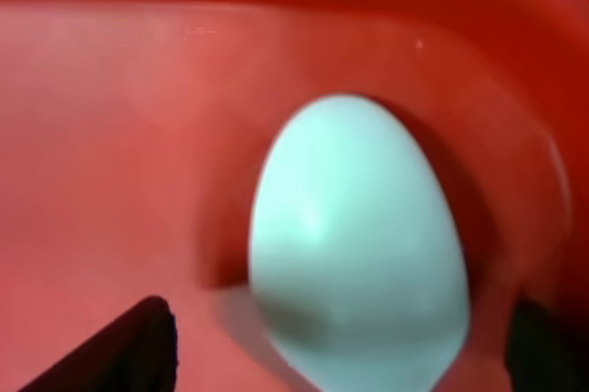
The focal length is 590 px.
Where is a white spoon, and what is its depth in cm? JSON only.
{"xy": [356, 254], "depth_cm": 8.7}
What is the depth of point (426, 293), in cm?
8.9
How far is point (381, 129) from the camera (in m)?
0.088
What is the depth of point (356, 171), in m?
0.087
